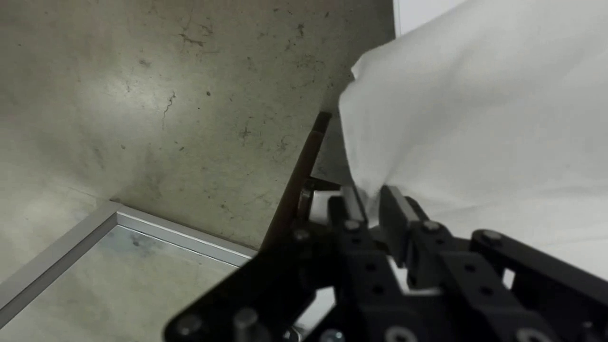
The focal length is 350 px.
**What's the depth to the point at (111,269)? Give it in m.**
1.605 meters

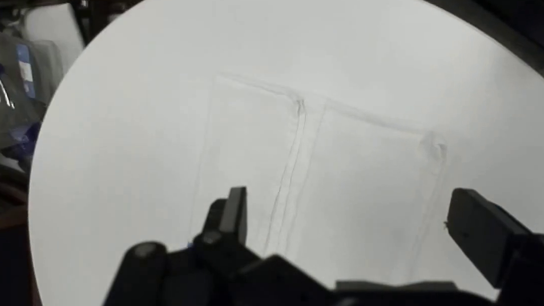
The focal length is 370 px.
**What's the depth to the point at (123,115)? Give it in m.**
0.557 meters

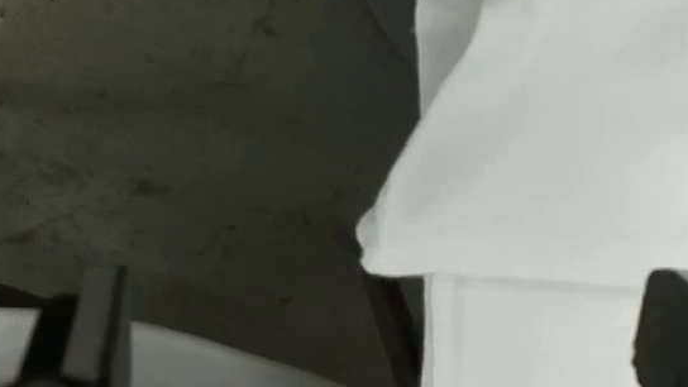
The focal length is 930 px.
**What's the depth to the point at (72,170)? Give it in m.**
0.983 meters

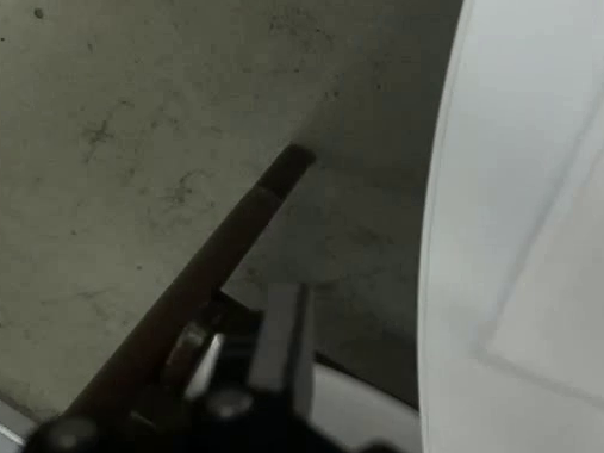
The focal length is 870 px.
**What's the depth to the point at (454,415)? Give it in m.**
0.294 meters

